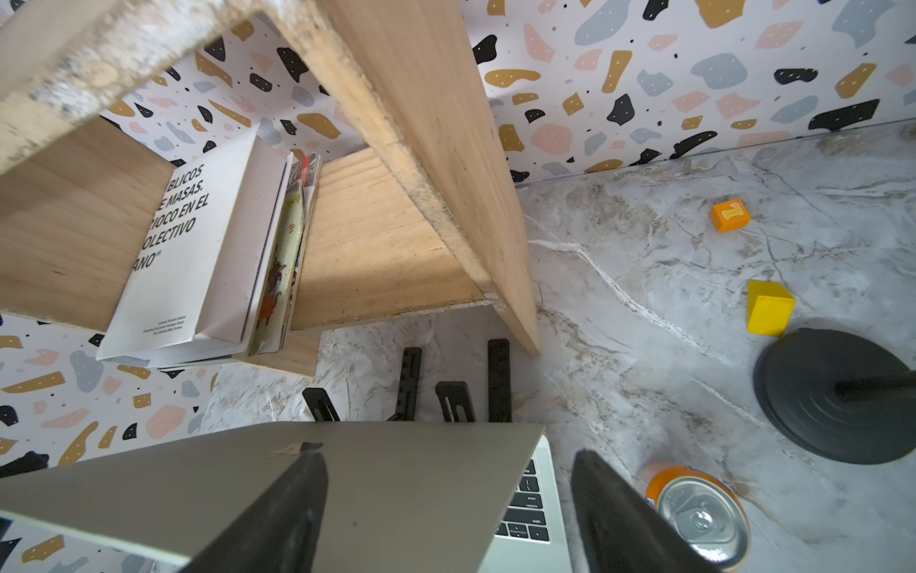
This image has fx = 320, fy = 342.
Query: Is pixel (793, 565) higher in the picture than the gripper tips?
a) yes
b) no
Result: b)
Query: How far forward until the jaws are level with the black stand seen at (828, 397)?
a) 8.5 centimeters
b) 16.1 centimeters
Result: b)
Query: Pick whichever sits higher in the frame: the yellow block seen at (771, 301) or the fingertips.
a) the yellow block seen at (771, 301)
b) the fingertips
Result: a)
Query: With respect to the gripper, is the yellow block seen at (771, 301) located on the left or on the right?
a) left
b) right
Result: b)
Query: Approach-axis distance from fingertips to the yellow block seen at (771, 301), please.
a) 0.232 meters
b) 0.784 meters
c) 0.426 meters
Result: a)
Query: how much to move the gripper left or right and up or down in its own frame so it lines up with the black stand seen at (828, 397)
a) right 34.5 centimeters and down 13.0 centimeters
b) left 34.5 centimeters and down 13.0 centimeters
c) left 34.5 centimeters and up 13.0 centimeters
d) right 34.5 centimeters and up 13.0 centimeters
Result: a)
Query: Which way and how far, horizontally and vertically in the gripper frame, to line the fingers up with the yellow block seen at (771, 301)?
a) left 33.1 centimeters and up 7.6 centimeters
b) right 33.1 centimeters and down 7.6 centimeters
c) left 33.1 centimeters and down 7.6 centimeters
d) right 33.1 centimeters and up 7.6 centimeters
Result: b)
